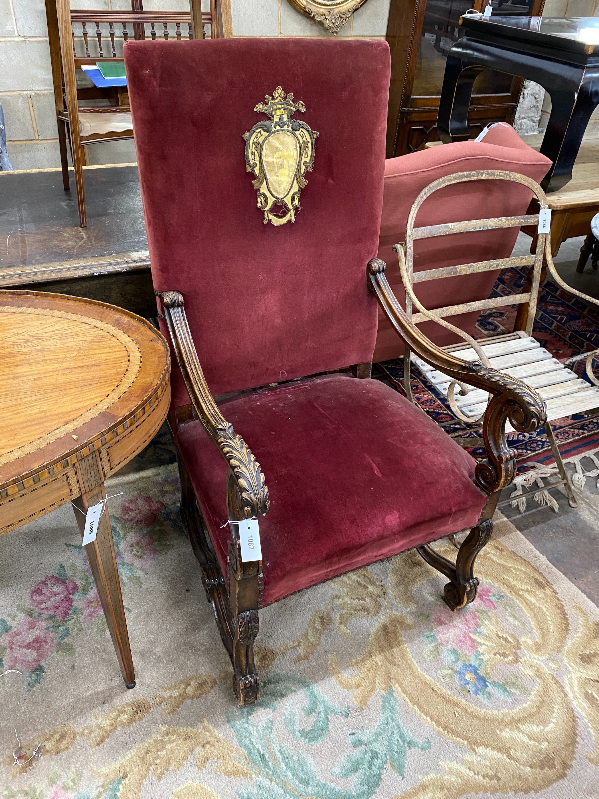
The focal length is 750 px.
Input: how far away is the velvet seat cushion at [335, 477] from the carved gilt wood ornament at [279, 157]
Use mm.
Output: approx 619 millimeters
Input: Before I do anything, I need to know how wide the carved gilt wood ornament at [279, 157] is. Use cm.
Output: Just about 12.8 centimeters.
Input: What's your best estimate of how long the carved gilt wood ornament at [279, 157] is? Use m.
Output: Approximately 0.260 meters.
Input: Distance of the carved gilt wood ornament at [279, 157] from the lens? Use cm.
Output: Looks like 142.2 centimeters.
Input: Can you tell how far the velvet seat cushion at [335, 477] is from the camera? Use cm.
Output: 140.5 centimeters from the camera.
